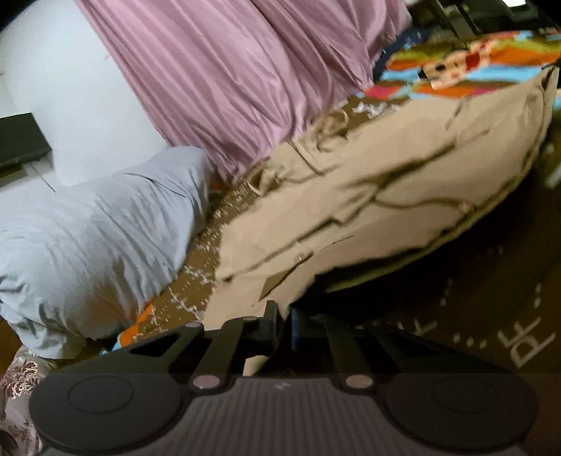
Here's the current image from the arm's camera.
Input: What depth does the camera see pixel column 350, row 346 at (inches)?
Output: 3.1 inches
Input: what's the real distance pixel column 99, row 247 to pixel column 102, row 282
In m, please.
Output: 0.099 meters
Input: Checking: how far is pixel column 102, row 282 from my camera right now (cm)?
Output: 58.3 centimeters
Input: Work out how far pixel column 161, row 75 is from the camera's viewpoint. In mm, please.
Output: 1084 millimeters
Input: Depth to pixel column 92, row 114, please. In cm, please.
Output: 122.3 centimeters
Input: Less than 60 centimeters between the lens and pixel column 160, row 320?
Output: Yes
